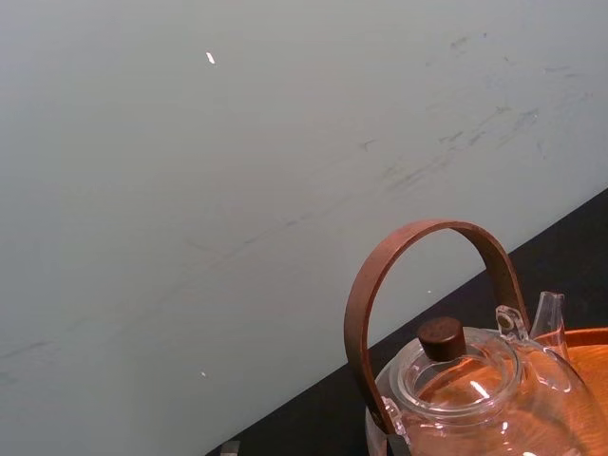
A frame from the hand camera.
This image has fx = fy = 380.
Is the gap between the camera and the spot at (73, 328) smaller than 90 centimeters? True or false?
true
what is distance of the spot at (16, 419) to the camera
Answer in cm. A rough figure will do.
39 centimeters
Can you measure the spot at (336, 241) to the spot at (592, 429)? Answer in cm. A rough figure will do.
29 centimeters
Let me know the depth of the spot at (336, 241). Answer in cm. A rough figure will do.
43 centimeters
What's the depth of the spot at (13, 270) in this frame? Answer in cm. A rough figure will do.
36 centimeters
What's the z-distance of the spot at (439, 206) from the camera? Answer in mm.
463 millimeters
